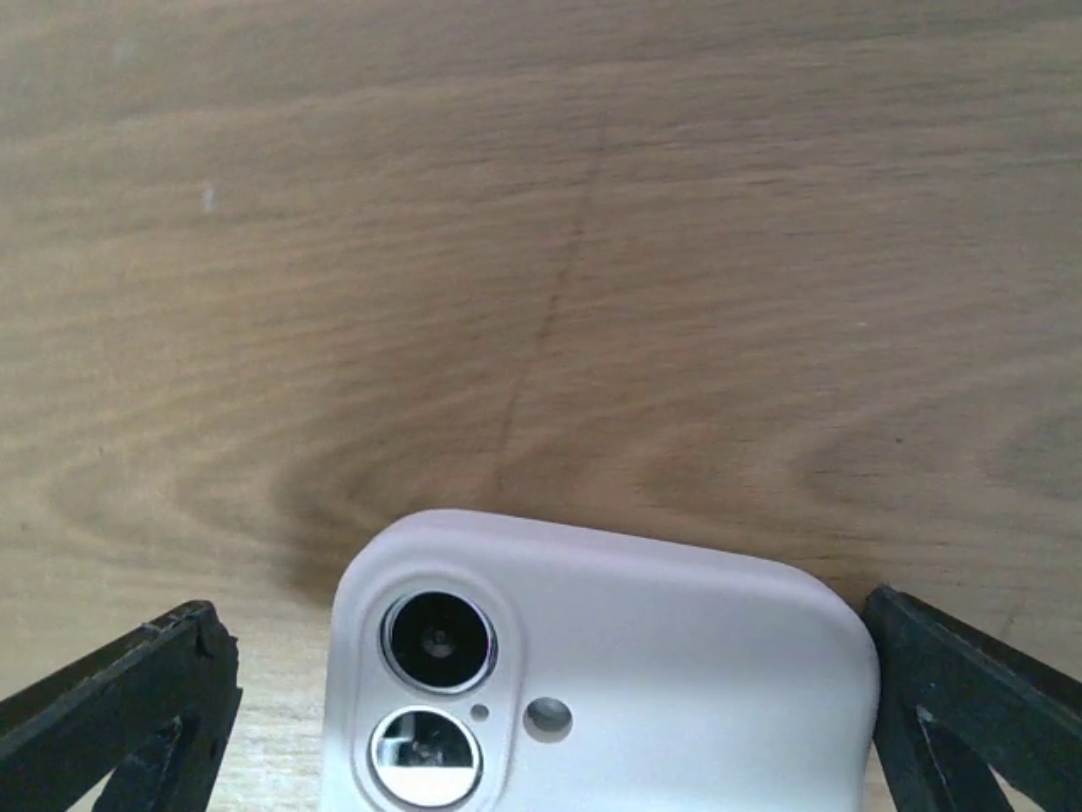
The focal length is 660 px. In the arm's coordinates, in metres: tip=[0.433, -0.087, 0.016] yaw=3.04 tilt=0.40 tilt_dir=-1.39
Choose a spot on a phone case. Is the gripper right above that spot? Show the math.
Phone case: at (715, 675)
Where the gripper would land: (547, 636)
Error right in the picture ≈ 0.023 m
Error up in the picture ≈ -0.003 m
Picture right, in the arm's axes = (cos(yaw), sin(yaw)) = (cos(3.04), sin(3.04)) = (-0.995, 0.101)
Picture up, in the arm's axes = (-sin(yaw), cos(yaw)) = (-0.101, -0.995)
Move = error right × picture right + error up × picture up = 0.023 × (-0.995, 0.101) + (-0.003) × (-0.101, -0.995) = (-0.023, 0.005) m
Target = tip + move = (0.433, -0.087) + (-0.023, 0.005) = (0.410, -0.082) m
Length of the move = √((-0.023)² + 0.005²) = 0.024 m
Lined up (within 0.02 m)? 0.024 ≥ 0.02, so no
